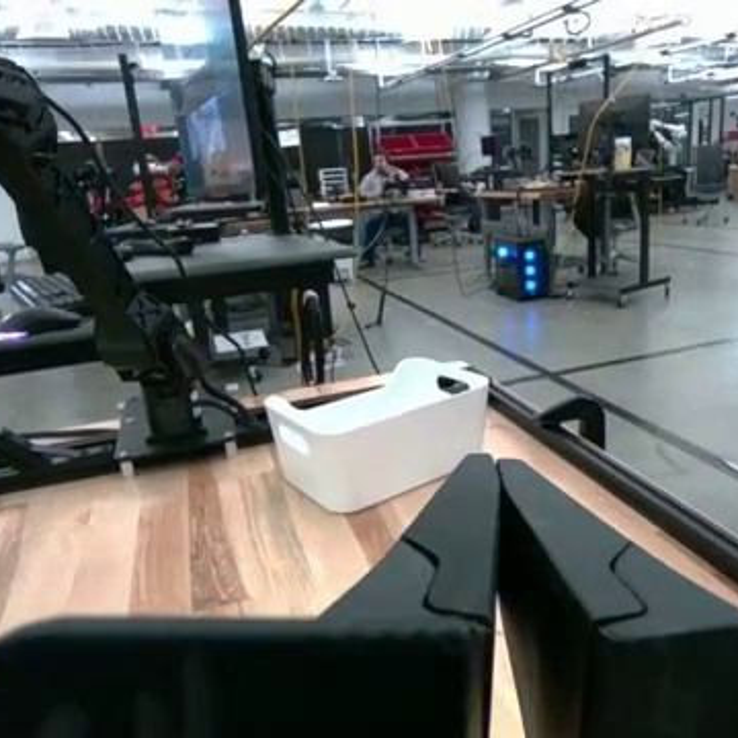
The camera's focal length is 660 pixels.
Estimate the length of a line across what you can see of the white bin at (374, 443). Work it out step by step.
True size ≈ 20.9 cm
Opposite edges: (279, 463), (487, 405)
Size in pixels = sqrt((487 - 279)^2 + (463 - 405)^2) = 216 px
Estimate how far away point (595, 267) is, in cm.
543.2
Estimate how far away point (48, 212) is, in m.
0.56
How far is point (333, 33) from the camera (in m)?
5.07
